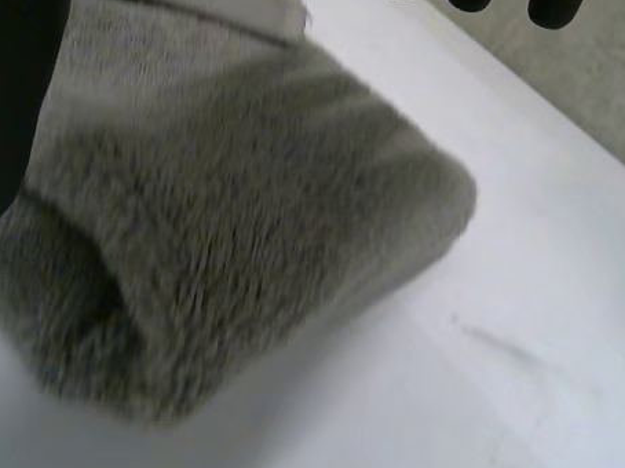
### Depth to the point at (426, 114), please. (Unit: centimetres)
That's 38.4 centimetres.

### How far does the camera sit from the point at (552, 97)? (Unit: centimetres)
Maybe 66.7 centimetres.

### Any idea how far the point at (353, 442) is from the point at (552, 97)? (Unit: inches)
It comes to 24.5 inches.

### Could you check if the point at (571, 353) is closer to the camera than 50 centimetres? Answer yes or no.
yes

